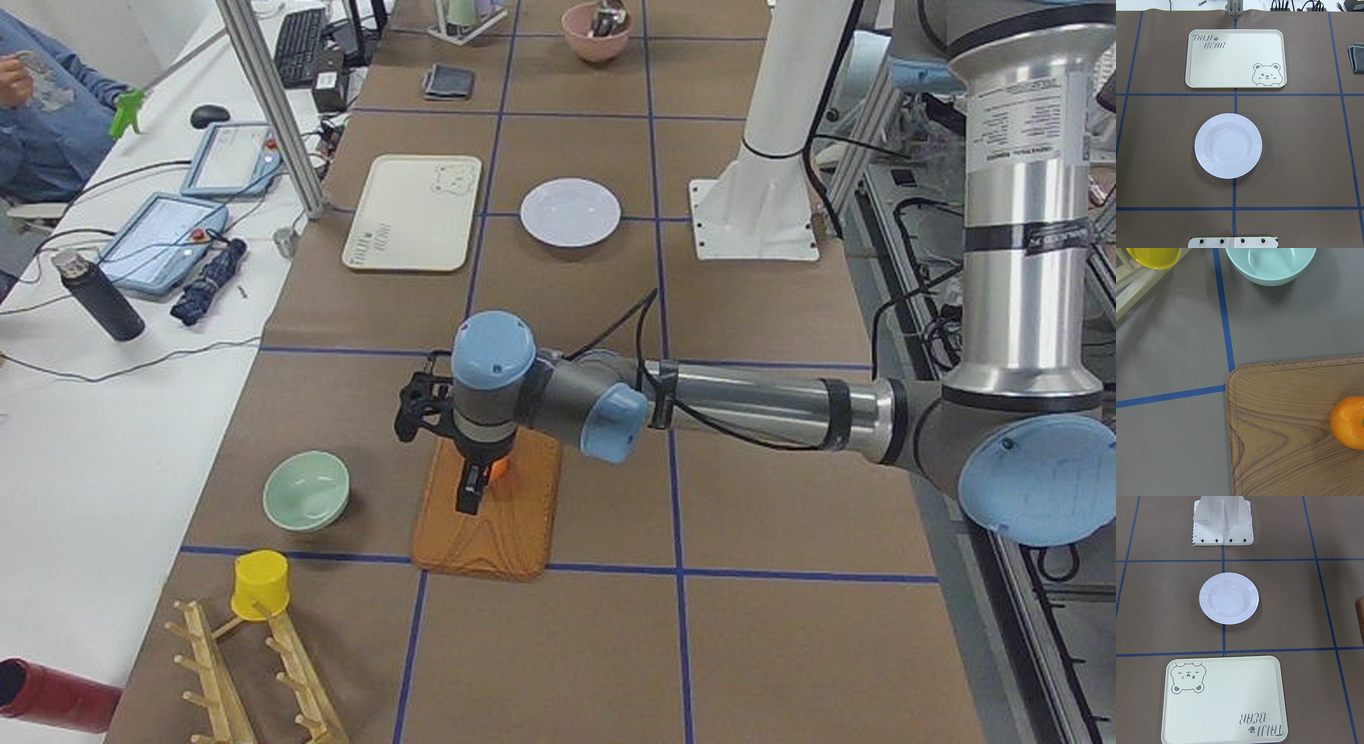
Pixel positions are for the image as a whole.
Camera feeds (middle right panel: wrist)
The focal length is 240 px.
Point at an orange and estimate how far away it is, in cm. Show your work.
Position in the image: (1358, 422)
Endpoints: (1358, 396), (1358, 449)
Apparent size = 449 - 396 = 53 px
Real size ~ 6.8 cm
Distance = focal length * real size / apparent size = 240 * 6.8 / 53 = 30.8 cm
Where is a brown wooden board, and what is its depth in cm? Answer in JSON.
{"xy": [1289, 449], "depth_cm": 33.9}
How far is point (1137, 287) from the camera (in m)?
0.365
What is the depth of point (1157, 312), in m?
0.384
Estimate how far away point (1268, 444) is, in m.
0.342
